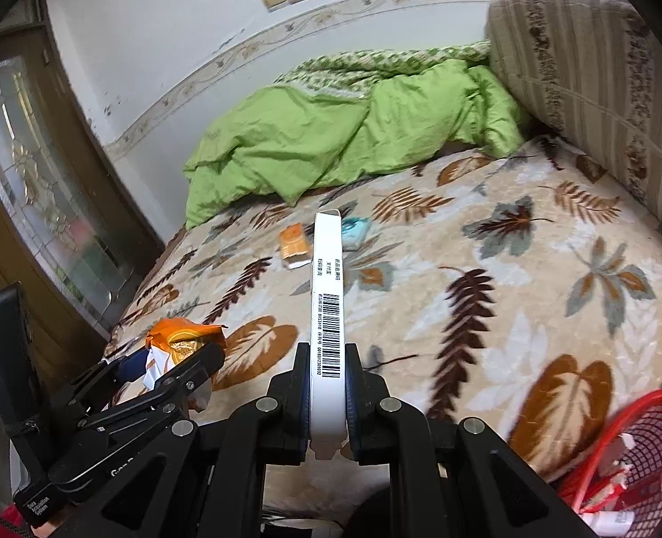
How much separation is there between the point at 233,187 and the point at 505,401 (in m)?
0.754

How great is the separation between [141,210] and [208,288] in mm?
918

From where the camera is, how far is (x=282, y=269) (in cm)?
47.8

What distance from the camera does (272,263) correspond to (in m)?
0.506

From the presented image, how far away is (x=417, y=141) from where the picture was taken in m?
0.600

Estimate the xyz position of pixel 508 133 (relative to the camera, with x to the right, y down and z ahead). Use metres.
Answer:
(0.410, -0.314, 0.478)

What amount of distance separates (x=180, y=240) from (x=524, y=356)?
96.9 centimetres

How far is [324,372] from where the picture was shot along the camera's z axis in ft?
0.312

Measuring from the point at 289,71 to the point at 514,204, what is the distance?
83.5 cm

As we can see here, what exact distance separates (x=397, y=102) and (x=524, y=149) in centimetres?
34.6

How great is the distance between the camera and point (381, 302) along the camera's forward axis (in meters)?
0.333

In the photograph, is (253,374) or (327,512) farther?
(253,374)

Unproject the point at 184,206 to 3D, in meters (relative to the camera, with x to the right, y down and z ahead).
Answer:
(-0.693, -0.301, 1.149)

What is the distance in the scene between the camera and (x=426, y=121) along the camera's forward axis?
1.886 ft

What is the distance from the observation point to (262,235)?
603mm

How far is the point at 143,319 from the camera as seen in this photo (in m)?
0.535

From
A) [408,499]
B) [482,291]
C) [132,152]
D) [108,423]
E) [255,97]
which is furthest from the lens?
[132,152]

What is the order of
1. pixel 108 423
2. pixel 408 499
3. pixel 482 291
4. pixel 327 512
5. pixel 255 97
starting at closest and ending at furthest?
pixel 408 499 < pixel 108 423 < pixel 327 512 < pixel 482 291 < pixel 255 97

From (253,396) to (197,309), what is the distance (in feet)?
0.866

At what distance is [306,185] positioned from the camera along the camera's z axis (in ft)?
2.211

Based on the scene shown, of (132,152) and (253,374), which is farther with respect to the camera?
(132,152)

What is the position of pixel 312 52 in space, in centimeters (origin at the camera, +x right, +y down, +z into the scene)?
(-5.8, -77.1, 75.2)

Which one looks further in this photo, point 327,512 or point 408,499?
point 327,512
